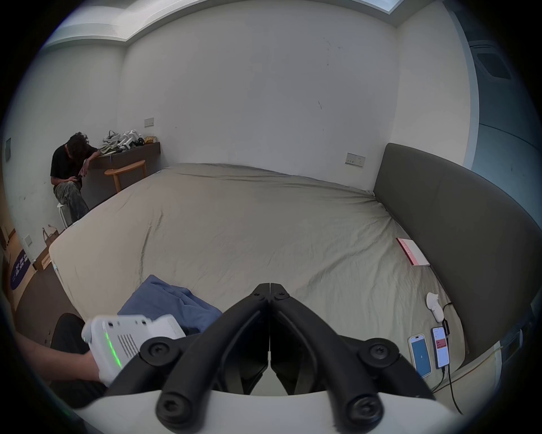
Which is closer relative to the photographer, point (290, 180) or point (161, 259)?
point (161, 259)

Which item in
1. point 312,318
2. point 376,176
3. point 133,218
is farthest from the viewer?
point 376,176

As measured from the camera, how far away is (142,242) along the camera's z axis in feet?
1.615

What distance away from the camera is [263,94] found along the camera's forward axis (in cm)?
107.6

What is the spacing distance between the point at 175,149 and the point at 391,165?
2043 mm

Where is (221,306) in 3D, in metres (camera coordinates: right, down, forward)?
(-0.128, 0.232, 0.363)

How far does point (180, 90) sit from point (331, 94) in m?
1.413

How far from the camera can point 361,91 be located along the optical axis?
91.5 cm

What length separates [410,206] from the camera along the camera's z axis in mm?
749

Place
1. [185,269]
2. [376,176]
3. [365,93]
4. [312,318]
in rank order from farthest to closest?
[376,176] > [365,93] > [185,269] > [312,318]

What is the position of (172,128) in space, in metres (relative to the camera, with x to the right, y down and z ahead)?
(-1.032, -0.930, 1.304)

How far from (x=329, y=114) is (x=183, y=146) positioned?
4.662 feet

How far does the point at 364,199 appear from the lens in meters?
1.136

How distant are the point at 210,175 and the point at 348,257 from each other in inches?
43.42

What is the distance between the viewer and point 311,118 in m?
1.126

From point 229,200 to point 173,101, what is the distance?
136.3 centimetres

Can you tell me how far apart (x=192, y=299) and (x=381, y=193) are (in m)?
1.424

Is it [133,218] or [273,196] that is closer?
[133,218]

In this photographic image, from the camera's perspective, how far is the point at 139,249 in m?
0.463

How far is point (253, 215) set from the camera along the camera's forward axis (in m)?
0.755

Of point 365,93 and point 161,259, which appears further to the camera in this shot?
point 365,93

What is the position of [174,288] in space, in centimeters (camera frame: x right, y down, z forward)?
(-24.8, 18.4, 33.7)

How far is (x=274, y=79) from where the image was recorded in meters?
0.997
